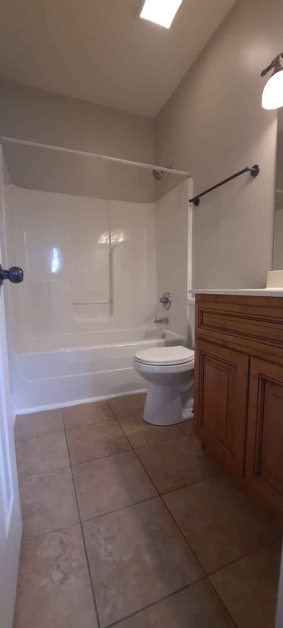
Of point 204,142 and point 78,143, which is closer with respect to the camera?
point 204,142

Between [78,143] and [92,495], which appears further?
[78,143]

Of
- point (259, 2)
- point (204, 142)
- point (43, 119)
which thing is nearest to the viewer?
point (259, 2)

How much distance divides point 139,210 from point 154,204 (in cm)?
17

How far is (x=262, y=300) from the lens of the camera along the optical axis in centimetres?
87

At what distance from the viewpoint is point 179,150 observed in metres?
2.22

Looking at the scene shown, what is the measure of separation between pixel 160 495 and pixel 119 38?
109 inches

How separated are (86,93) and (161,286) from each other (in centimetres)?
188

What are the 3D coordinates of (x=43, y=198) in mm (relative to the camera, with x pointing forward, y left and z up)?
(2359, 910, 1076)

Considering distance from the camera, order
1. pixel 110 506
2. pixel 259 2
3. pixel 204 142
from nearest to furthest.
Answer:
pixel 110 506, pixel 259 2, pixel 204 142

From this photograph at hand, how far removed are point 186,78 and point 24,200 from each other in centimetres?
169

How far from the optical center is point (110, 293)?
106 inches

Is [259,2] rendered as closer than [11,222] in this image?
Yes

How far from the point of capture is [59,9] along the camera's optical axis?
1.55 metres

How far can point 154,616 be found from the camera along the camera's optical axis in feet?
2.26

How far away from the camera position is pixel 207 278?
1901 mm

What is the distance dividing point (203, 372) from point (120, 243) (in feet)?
6.04

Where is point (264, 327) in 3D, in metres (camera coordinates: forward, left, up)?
(0.86, -0.42, -0.05)

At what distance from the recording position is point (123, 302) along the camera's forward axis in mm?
2723

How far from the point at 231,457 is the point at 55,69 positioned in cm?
290

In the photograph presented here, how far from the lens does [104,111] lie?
2447 millimetres

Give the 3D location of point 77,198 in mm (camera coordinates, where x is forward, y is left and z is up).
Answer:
(2480, 627, 1131)

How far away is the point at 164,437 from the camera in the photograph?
1.50m
